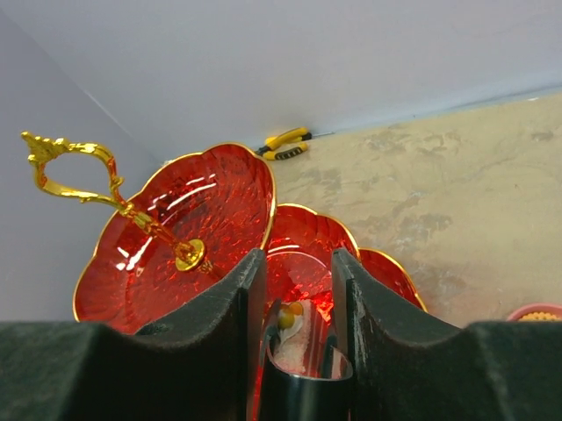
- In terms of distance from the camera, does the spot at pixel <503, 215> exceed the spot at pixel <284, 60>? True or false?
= false
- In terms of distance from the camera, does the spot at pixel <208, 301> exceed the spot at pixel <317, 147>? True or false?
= false
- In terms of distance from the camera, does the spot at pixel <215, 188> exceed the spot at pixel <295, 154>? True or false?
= false
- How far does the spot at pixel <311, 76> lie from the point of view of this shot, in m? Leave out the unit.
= 0.592
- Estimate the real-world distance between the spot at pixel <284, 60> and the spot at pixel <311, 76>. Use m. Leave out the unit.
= 0.047
